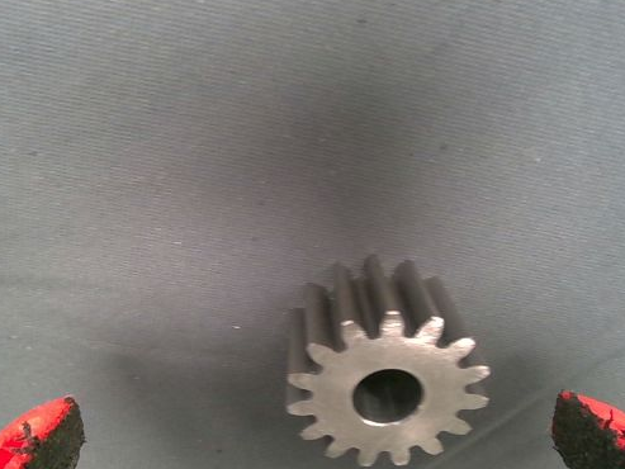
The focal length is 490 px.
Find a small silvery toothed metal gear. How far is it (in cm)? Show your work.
Position in the image: (383, 363)
Edges: (289, 358), (484, 365)
Span in the image = sqrt((484 - 289)^2 + (365 - 358)^2) = 195 px
True span ≈ 3.8 cm
Depth = focal length * true span / span in the image = 490 * 3.8 / 195 = 9.5 cm
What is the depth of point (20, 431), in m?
0.079
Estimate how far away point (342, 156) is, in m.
0.098
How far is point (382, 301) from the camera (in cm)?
9.5
